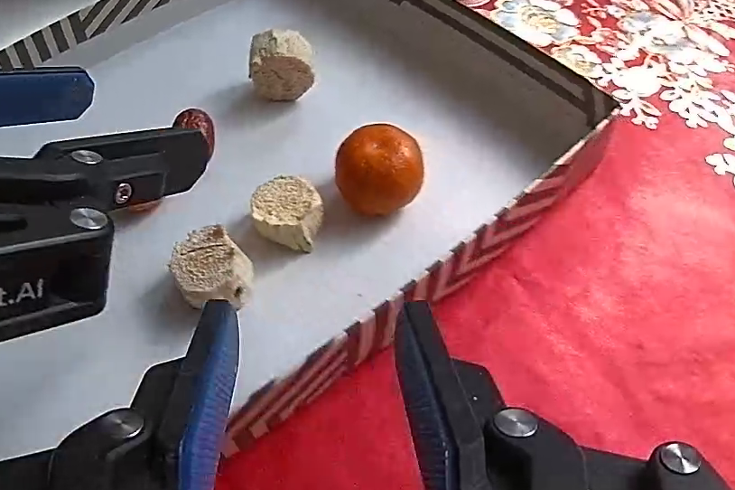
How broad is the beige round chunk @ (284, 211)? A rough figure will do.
28 millimeters.
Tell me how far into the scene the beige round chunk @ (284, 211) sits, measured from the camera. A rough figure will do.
199 millimeters.
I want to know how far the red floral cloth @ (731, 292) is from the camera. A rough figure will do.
174 millimeters.
